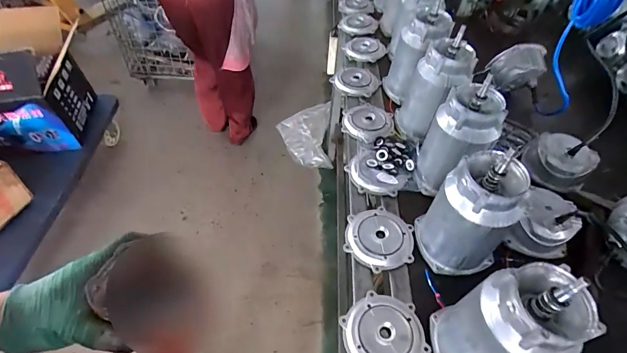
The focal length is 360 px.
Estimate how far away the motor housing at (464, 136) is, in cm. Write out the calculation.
Edges: (414, 178), (499, 92)
True span ~ 23.7 cm
Span in pixels = sqrt((499 - 414)**2 + (178 - 92)**2) = 121 px
Depth = focal length * true span / span in pixels = 360 * 23.7 / 121 = 70.5 cm
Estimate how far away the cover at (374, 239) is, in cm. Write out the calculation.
Edges: (345, 239), (413, 239)
True span ~ 13.0 cm
Span in pixels = 413 - 345 = 68 px
Depth = focal length * true span / span in pixels = 360 * 13.0 / 68 = 68.8 cm
